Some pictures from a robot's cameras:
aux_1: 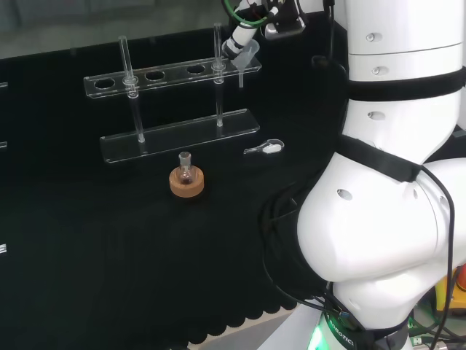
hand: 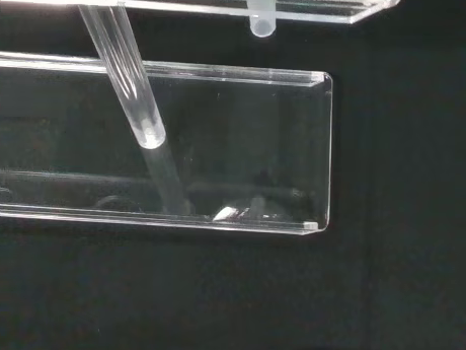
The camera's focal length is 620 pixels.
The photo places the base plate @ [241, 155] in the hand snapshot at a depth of 34.4 cm.
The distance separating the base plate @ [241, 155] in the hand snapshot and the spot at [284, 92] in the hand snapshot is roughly 4.7 cm.
